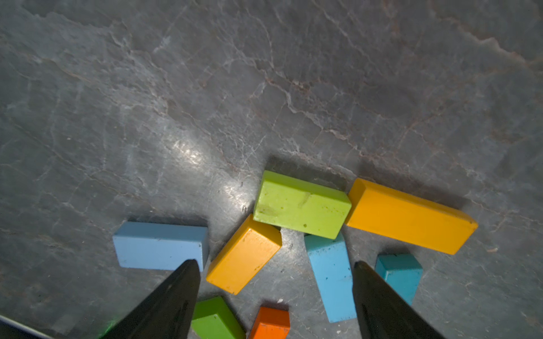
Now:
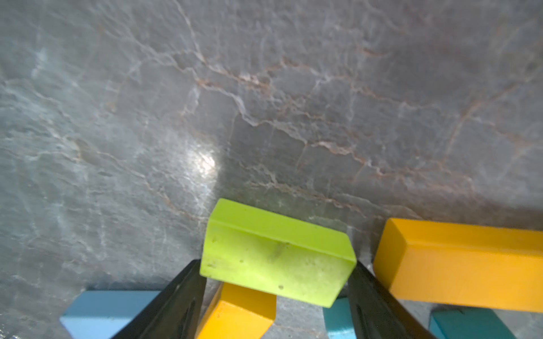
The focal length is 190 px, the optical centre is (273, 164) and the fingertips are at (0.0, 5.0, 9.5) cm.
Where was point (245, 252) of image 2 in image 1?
[285, 201]
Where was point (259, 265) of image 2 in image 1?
[293, 210]
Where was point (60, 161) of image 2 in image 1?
[149, 113]
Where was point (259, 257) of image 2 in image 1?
[293, 204]
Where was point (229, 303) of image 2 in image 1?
[255, 231]
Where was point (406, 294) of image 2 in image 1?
[358, 223]
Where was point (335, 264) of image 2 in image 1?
[339, 208]
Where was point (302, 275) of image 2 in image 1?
[319, 216]
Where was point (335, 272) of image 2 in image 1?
[339, 214]
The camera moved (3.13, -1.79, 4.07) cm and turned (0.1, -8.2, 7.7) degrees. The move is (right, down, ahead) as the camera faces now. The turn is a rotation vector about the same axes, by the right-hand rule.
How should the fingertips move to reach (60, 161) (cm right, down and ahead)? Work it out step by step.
Same point in image 1: (149, 113)
Lens distortion: small
Corrected for the turn = (149, 113) rotated by (-0.1, 8.2, -7.7) degrees = (180, 131)
Shift in x = 180 - 60 = 120 px
Pixels from centre = 180 - 273 = -93 px
Depth = (focal length · move right - pixels from centre · move ahead) / shift = (190 · 3.13 - (-93) · 4.07) / 120 = (594.7 - (-378.51)) / 120 = 973.21 / 120 = 8.1 cm
Right of the camera = (x - centre x) · depth / focal length = (60 - 273) · 8.1 / 190 = -9.1 cm
Down from the camera = (y - centre y) · depth / focal length = (161 - 164) · 8.1 / 190 = -0.1 cm
Offset = (right, down, depth) - fingertips = (-9.1, -0.1, 8.1) - (0.0, 5.0, 9.5) = (-9.1, -5.1, -1.4) cm
If I closed now, would that point be between the fingertips? no
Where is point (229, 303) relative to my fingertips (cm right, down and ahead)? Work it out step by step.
Same point in image 1: (255, 231)
Lens distortion: small
Corrected for the turn = (255, 231) rotated by (-0.1, 8.2, -7.7) degrees = (291, 231)
Shift in y = 231 - 303 = -72 px
Pixels from centre = 231 - 164 = 67 px
Depth = (focal length · move down - pixels from centre · move ahead) / shift = (190 · (-1.79) - 67 · 4.07) / (-72) = (-340.1 - 272.69) / (-72) = -612.79 / (-72) = 8.5 cm
Right of the camera ≈ -2.0 cm
Down from the camera ≈ 5.8 cm
Offset = (right, down, depth) - fingertips = (-2.0, 5.8, 8.5) - (0.0, 5.0, 9.5) = (-2.0, 0.8, -1.0) cm
If I closed now, would that point be between the fingertips? maybe
